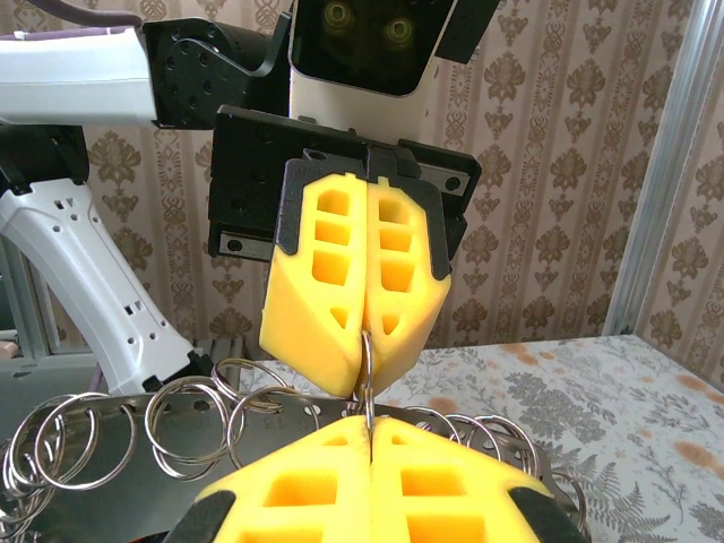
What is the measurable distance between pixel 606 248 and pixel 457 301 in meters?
0.30

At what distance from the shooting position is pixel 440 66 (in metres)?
0.65

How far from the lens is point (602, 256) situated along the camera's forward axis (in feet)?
2.72

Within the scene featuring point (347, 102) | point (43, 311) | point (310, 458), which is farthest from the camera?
point (43, 311)

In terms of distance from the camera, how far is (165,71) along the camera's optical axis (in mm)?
242

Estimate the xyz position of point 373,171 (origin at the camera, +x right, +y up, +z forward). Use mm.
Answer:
(3, 32, 144)

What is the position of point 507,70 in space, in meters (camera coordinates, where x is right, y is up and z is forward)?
(0.217, 0.306, 0.669)

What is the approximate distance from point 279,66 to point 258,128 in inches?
3.90

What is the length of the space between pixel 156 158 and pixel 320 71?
21.82 inches

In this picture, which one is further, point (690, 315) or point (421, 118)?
point (690, 315)

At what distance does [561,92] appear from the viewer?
699mm

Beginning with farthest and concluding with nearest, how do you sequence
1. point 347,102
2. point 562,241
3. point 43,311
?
point 562,241
point 43,311
point 347,102

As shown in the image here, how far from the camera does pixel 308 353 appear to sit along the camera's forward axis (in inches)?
4.50

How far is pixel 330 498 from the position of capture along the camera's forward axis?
72 millimetres

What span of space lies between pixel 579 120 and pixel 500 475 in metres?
0.79

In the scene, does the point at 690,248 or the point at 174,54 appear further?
the point at 690,248

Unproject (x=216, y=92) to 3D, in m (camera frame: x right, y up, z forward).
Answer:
(-0.078, 0.094, 0.232)

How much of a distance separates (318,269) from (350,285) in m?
0.01

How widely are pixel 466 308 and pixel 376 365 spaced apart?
0.74 metres

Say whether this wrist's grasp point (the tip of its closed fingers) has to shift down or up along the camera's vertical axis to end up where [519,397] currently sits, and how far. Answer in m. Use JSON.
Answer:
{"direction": "down", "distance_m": 0.143}

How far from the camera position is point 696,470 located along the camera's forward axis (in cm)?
50.9

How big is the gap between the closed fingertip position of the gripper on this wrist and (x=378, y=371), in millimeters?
19

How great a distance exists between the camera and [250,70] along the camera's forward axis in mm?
234

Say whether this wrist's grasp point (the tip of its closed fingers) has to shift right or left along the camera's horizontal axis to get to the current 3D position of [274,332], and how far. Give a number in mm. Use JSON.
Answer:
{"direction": "left", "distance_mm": 26}

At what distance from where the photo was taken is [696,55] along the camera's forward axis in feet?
2.27

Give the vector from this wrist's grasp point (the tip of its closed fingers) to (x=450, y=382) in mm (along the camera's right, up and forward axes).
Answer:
(125, -129, 556)

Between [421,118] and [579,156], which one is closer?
[421,118]
